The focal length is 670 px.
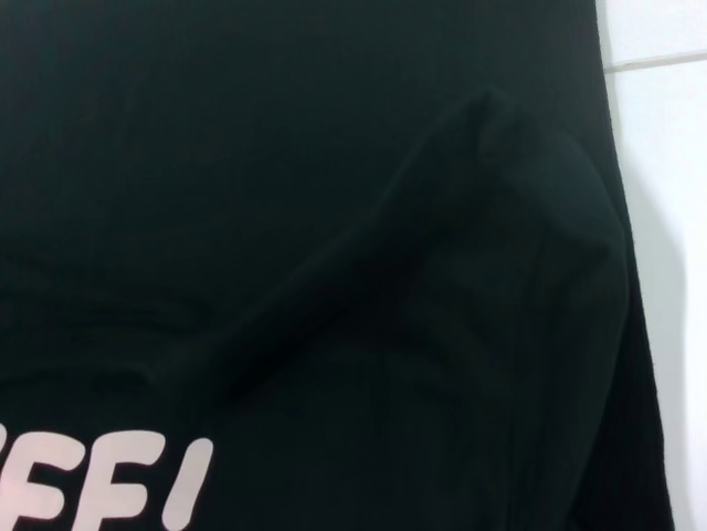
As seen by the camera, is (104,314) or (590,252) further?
(104,314)

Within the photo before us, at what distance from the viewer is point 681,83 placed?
27.6 centimetres

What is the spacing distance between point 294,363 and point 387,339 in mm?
39

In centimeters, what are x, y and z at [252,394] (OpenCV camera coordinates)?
(-4.3, 5.0, 26.5)

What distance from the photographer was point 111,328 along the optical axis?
303 mm

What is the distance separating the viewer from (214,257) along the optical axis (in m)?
0.30

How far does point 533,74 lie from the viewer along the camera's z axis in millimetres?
299

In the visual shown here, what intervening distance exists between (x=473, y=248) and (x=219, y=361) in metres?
0.11

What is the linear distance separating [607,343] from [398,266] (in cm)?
8.3

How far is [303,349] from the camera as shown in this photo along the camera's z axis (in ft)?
0.88

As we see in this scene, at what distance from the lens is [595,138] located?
273 mm

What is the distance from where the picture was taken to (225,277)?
29.8 cm

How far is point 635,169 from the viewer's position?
0.27 metres

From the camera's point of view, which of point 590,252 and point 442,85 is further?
point 442,85

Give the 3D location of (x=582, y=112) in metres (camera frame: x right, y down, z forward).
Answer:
(0.093, -0.065, 0.282)

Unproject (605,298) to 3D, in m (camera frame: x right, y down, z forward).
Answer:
(0.086, 0.011, 0.235)

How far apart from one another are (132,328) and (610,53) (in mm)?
243

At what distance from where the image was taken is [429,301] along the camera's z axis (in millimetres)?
260

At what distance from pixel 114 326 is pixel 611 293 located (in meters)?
0.21

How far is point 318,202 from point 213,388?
94 millimetres
